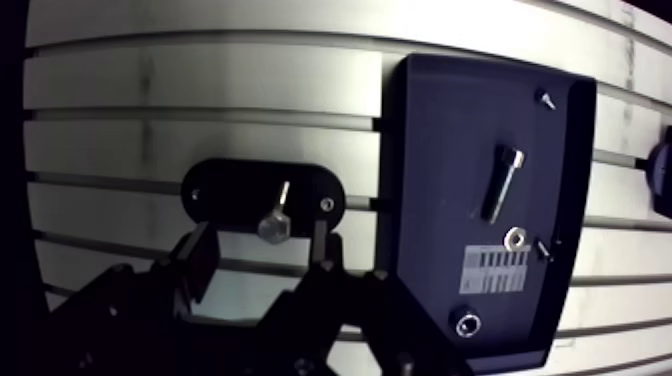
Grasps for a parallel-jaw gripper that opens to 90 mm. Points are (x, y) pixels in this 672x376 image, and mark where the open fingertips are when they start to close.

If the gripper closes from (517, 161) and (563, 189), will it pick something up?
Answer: No

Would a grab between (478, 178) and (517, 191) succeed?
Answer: Yes

